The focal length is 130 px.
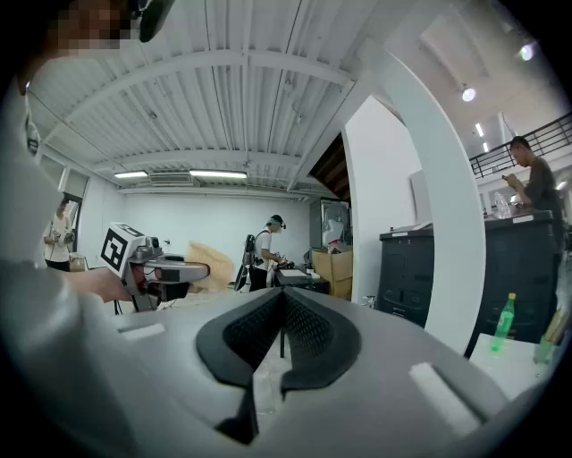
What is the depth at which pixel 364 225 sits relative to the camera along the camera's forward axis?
123.1 centimetres

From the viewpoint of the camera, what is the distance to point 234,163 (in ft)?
8.690

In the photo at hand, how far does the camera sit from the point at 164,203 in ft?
10.527

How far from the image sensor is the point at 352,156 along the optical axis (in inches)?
52.33

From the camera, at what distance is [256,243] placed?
6.088 feet

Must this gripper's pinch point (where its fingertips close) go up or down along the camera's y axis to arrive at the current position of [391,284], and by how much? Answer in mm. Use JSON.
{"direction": "down", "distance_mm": 432}

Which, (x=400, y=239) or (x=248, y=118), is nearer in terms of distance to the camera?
(x=400, y=239)

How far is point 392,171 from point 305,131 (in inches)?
54.92

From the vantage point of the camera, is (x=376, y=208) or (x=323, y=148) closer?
(x=376, y=208)

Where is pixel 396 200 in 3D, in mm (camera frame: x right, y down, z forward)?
(1392, -294, 1401)

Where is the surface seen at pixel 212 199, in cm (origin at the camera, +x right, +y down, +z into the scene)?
(-208.8, -69.7, 355.9)

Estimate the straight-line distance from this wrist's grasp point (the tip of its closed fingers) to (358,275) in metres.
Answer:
1.342

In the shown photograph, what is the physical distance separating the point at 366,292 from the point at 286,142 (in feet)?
7.973

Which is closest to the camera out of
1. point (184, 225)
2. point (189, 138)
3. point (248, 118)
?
point (248, 118)

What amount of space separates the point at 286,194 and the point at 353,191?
8.360ft

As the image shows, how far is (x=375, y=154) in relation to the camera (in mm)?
1435

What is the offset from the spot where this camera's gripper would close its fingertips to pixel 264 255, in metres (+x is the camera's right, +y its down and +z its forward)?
(-0.285, 0.375, 1.712)

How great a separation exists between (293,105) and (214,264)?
1.956 meters

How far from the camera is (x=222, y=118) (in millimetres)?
1515

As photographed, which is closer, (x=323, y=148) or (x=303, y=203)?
(x=323, y=148)

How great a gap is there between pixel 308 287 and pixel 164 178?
4.233 meters

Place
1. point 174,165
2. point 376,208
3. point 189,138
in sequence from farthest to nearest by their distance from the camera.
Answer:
1. point 174,165
2. point 189,138
3. point 376,208

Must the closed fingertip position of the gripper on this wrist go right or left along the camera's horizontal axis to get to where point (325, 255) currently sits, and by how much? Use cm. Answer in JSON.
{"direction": "right", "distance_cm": 42.7}

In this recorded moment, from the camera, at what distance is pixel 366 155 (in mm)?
1389

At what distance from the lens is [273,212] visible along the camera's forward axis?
153.50 inches

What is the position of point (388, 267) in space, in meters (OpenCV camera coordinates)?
(0.842, 0.357, 0.919)

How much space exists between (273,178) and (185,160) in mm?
1986
